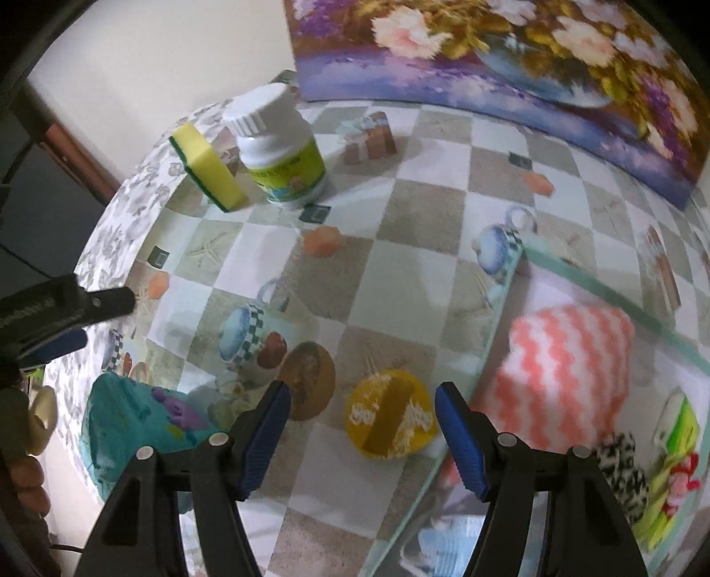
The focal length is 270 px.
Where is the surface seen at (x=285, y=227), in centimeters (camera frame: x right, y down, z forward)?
(-6.4, -7.3, 22.0)

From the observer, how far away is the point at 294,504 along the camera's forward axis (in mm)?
147

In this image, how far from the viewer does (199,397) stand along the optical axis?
0.183 m

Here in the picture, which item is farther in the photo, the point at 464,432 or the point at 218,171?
the point at 218,171

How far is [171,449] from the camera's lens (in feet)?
0.334

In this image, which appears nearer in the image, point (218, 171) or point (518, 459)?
point (518, 459)

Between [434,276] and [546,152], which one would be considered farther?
[546,152]

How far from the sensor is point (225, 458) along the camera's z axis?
2.56 inches

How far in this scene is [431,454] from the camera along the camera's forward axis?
147 mm

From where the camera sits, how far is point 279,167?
17.5 centimetres

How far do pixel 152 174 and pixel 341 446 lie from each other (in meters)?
0.505

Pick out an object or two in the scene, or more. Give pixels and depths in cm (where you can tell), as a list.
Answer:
- glass tray [501, 311]
- yellow round scrubber [390, 415]: 14.3 cm
- flower painting [510, 67]
- pink-and-white zigzag cloth [563, 369]: 10.3 cm

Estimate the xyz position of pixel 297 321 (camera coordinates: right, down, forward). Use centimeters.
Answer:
(-4.4, 0.6, 19.0)

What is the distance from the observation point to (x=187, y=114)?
0.404m

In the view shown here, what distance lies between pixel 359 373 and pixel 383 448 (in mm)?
51

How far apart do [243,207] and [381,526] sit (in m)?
0.291

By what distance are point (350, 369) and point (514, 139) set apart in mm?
288

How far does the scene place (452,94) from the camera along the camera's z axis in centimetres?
23.3
